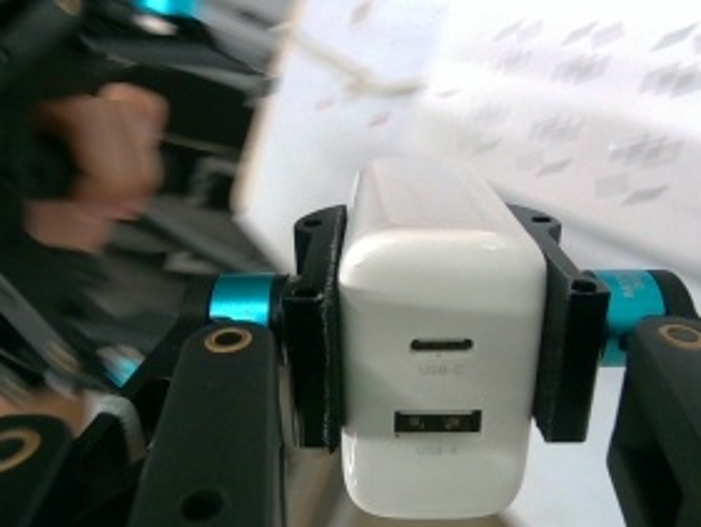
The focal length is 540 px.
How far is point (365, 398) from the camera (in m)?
0.09
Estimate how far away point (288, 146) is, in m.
0.48
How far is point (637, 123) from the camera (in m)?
0.21
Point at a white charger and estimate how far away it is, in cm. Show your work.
Position in the image: (440, 261)
Endpoints: (343, 338), (537, 338)
Apparent span = 537 - 343 = 194 px
True span ≈ 3.0 cm
Depth = focal length * true span / apparent span = 540 * 3.0 / 194 = 8.4 cm
